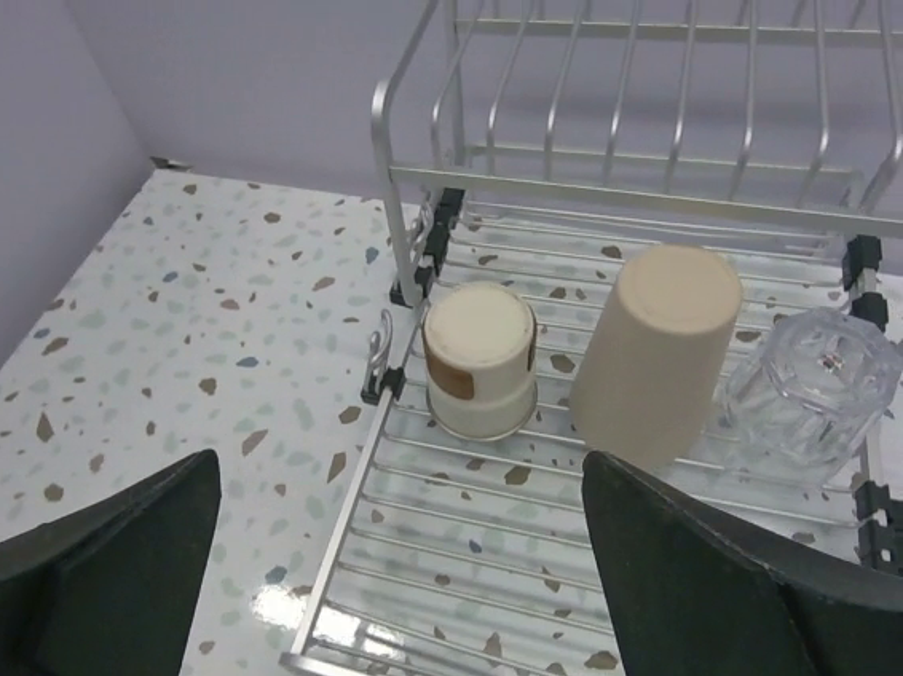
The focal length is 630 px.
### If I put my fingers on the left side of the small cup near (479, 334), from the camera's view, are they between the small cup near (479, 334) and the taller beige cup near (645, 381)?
no

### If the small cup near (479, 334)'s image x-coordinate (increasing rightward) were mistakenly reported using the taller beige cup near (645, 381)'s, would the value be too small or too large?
too large

